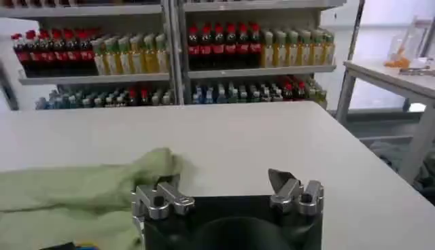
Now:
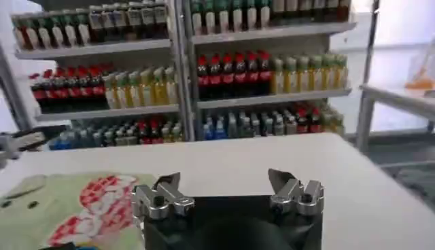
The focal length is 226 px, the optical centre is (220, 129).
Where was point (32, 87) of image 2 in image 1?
[15, 48]
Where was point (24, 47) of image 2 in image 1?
[4, 3]
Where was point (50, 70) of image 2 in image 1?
[33, 31]
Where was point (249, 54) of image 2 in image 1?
[241, 25]
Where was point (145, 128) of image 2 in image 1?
[134, 96]
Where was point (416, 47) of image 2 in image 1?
[401, 27]
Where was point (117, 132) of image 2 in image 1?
[106, 99]
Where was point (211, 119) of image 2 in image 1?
[200, 89]
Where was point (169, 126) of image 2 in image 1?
[159, 94]
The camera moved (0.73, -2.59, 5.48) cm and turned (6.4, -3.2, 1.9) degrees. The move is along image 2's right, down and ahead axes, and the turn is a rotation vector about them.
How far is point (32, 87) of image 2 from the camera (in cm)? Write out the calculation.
Same point in image 1: (15, 48)
Lens distortion: small
With the camera's turn undone = (15, 48) rotated by (-6.4, 3.2, -1.9) degrees = (41, 85)
Parallax in x = 41 - 32 = 9 px, too small to triangulate
Estimated depth ~ 130.5 cm
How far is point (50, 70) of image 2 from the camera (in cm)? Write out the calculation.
Same point in image 1: (33, 31)
Lens distortion: small
With the camera's turn undone = (33, 31) rotated by (-6.4, 3.2, -1.9) degrees = (57, 69)
Parallax in x = 57 - 50 = 7 px, too small to triangulate
Estimated depth ~ 137.4 cm
